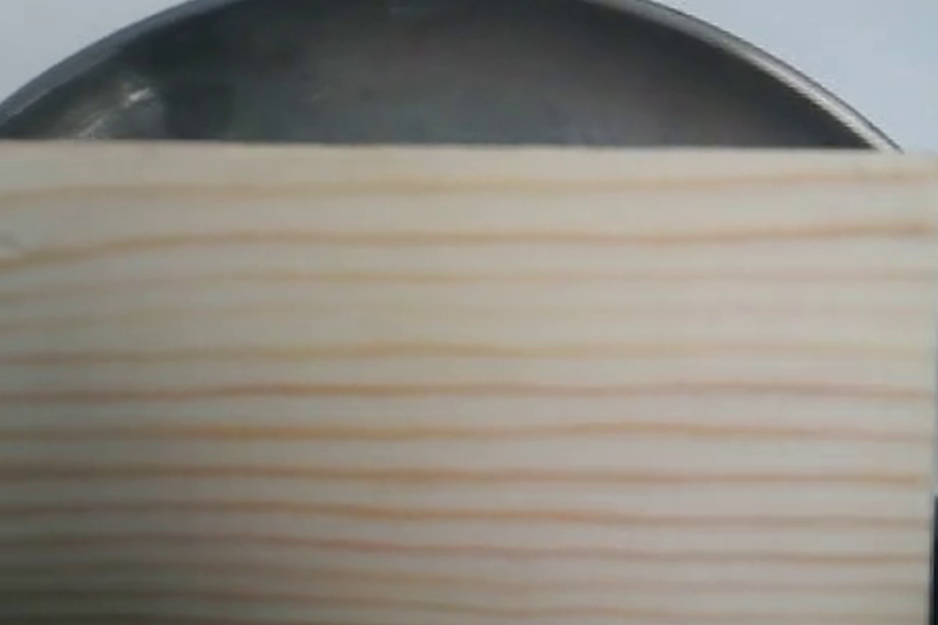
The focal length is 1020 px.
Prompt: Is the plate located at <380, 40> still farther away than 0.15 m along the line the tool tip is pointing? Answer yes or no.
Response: No.

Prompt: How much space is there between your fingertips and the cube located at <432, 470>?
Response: About 5.0 cm.

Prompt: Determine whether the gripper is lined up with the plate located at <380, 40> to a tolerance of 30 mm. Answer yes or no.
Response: No.

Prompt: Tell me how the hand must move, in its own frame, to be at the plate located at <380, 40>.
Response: Left: 0.8 cm / up: 4.7 cm / forward: 10.8 cm.

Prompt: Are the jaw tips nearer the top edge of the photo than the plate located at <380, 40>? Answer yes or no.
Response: No.

